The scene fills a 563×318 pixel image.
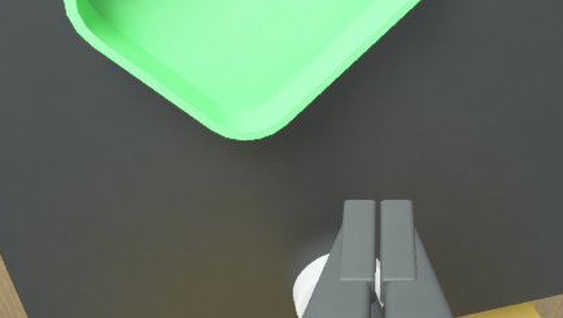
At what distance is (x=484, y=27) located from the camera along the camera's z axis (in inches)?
17.14

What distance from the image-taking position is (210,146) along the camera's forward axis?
45.8 cm

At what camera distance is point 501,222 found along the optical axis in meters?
0.558

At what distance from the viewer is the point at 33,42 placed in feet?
1.304

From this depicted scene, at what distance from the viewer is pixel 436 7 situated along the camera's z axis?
0.420m

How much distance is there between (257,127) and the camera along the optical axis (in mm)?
420

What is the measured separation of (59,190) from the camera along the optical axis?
1.510 ft

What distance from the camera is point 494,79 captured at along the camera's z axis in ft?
1.520
